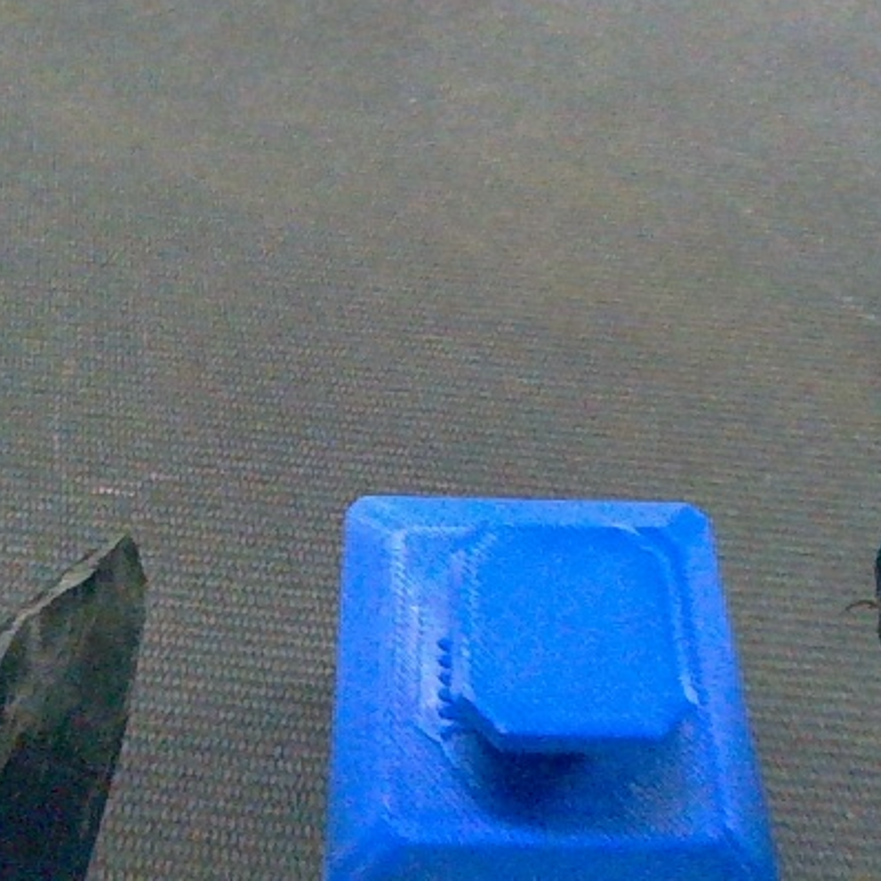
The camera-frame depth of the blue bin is 0.076 meters.
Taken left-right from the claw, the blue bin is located 0.001 meters to the right.
